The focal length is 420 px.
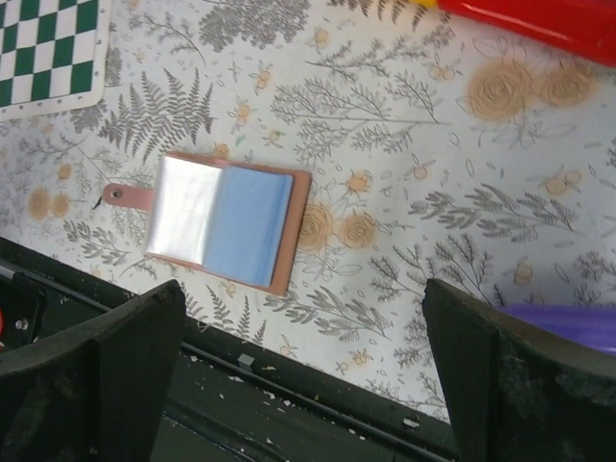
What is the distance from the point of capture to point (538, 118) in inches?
11.07

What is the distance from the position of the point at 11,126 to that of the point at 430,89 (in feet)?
1.716

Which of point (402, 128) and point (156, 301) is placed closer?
point (156, 301)

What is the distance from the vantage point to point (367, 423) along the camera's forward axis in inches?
12.45

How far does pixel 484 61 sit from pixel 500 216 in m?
0.113

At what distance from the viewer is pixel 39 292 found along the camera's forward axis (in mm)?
473

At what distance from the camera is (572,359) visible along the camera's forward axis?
7.4 cm

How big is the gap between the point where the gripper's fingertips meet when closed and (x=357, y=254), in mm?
181

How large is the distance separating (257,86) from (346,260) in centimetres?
17.9

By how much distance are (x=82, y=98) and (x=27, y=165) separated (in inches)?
4.60

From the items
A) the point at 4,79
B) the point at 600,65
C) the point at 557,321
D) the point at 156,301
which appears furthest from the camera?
the point at 4,79

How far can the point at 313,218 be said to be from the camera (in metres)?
0.344

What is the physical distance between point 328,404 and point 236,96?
0.282 metres

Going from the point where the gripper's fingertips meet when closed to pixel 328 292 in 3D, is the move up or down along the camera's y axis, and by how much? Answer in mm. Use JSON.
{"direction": "down", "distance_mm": 29}

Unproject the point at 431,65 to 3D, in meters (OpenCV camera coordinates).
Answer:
(0.093, -0.125, 0.315)

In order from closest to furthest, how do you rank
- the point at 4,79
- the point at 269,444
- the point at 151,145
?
the point at 269,444 < the point at 151,145 < the point at 4,79

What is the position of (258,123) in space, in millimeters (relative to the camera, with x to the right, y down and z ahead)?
(-45, -96, 374)

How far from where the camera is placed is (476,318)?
0.102m

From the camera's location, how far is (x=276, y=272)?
347mm

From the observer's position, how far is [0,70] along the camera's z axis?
0.552m

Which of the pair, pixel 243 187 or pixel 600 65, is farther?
pixel 243 187

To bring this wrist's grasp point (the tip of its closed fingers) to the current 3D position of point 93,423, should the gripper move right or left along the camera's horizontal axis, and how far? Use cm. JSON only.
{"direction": "left", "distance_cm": 4.3}

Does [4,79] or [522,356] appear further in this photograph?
[4,79]

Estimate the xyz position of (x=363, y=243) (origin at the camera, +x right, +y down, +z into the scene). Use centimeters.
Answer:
(4.3, 1.0, 32.4)

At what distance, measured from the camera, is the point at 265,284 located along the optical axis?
346 mm

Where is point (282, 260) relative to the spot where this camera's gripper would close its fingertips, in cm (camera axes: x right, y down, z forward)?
(-2.0, 0.4, 19.7)

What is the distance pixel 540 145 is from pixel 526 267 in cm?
8.2
